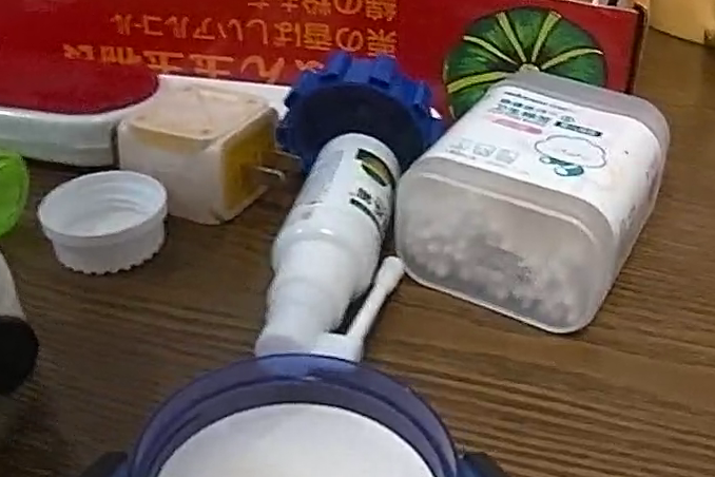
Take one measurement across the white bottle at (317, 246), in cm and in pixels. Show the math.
Real span ≈ 2.9 cm
Edge pixels: (277, 235), (378, 263)
Apparent span = √((378 − 277)² + (263 − 235)²) = 105 px
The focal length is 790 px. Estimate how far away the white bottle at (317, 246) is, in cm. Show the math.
Distance from the camera = focal length × real span / apparent span = 790 × 2.9 / 105 = 21.8 cm
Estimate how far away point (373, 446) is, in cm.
15.2
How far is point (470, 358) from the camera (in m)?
0.21
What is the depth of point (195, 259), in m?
0.25
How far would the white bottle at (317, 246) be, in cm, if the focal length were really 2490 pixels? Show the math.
Distance from the camera = focal length × real span / apparent span = 2490 × 2.9 / 105 = 68.8 cm
